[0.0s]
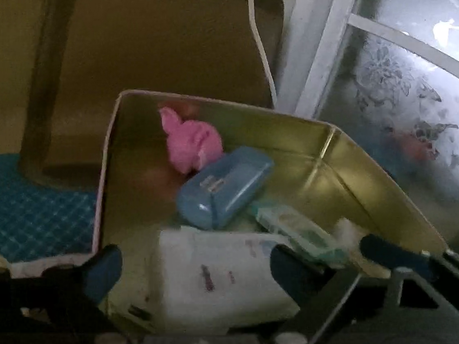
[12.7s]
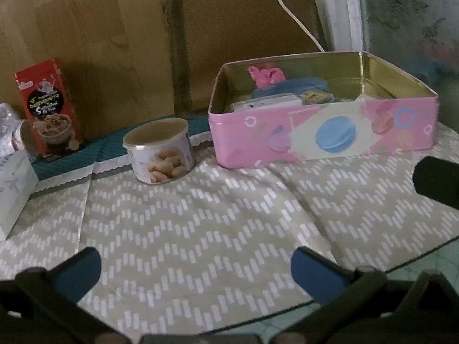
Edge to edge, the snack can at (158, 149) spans 7.2 cm.
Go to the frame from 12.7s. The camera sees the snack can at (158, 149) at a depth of 33.7 cm.
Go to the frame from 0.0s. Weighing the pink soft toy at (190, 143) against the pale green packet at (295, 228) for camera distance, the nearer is the pale green packet.
